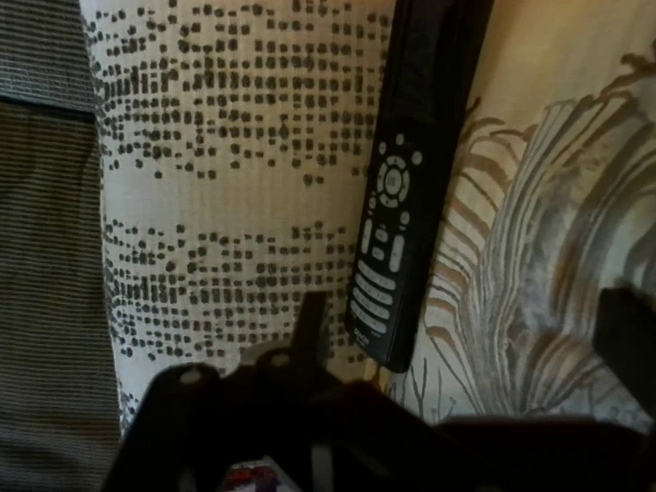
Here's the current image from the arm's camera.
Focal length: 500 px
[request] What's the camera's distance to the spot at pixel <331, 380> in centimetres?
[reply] 10.6 centimetres.
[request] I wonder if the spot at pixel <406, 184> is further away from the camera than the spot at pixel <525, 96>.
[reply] Yes.
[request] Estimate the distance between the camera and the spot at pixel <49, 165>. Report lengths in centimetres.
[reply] 47.7 centimetres.
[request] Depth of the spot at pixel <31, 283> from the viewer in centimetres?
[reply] 50.2 centimetres.
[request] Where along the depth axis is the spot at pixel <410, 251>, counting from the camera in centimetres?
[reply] 25.2 centimetres.
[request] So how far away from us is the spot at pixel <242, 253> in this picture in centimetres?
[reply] 29.0 centimetres.
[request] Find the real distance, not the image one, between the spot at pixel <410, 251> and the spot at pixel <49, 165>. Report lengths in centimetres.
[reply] 37.6 centimetres.
